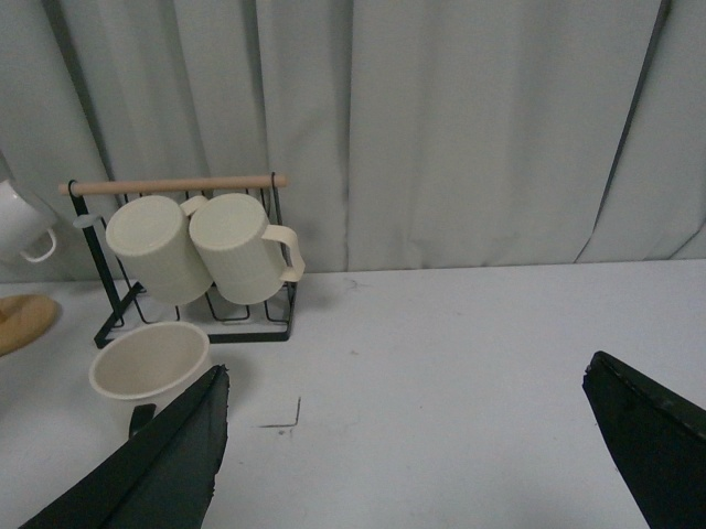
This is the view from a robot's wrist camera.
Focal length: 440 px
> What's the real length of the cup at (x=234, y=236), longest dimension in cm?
11.8 cm
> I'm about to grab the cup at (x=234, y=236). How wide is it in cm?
8.0 cm
